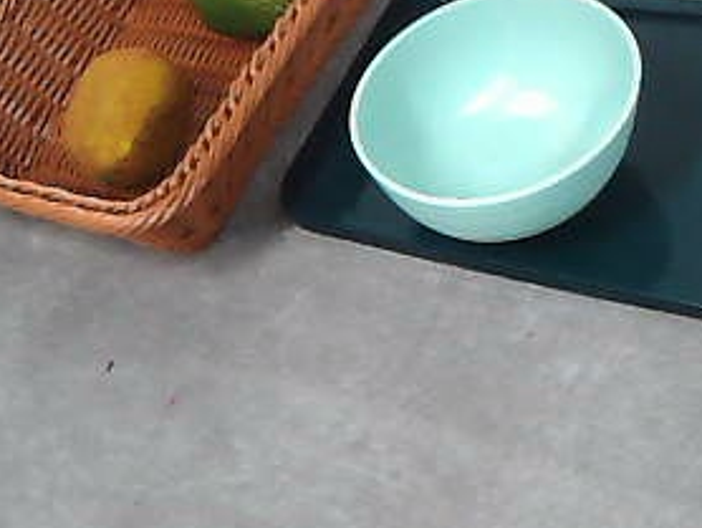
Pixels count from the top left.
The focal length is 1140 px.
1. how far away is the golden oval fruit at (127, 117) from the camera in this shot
approx. 548 millimetres
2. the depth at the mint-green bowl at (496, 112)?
approx. 530 millimetres
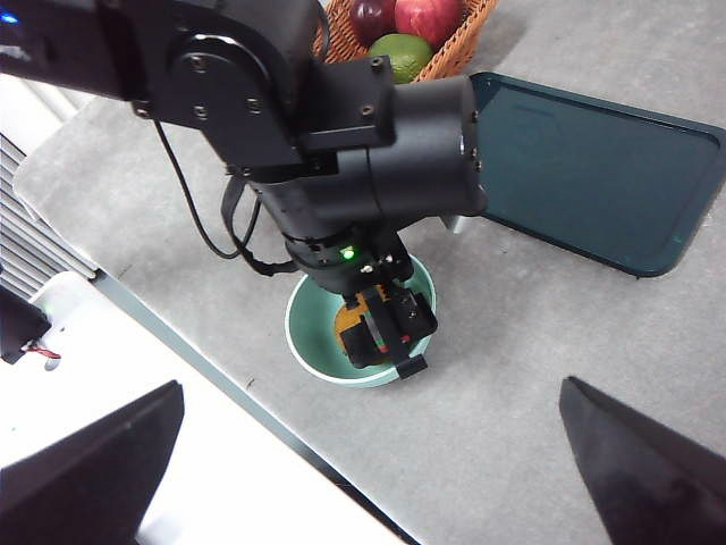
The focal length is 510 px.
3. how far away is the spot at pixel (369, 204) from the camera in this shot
approx. 246 millimetres
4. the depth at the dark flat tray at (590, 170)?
approx. 460 millimetres
